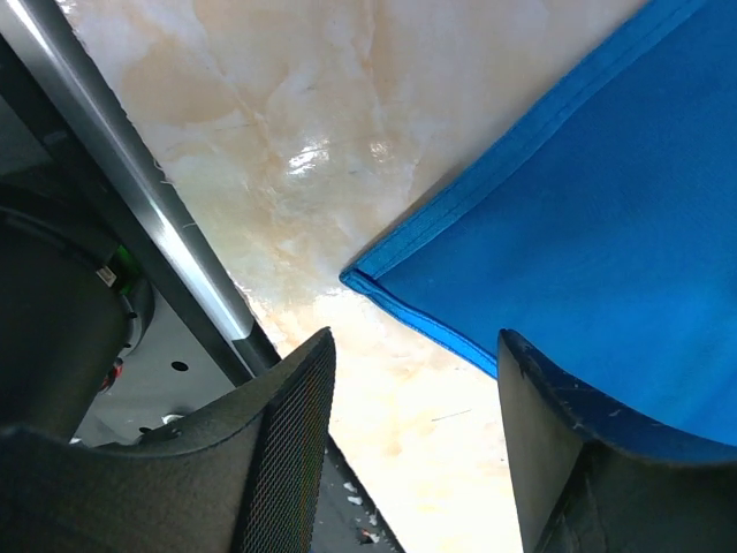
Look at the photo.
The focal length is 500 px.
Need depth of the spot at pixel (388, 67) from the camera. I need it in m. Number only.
0.114
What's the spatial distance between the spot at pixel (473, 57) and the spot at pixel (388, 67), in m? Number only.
0.020
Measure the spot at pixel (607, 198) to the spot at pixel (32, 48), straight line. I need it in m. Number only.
0.146
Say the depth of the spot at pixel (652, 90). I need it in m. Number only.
0.110
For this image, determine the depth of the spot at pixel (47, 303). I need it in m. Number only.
0.133
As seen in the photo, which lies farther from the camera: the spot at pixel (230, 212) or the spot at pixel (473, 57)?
spot at pixel (230, 212)
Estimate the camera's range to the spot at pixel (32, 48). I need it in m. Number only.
0.120
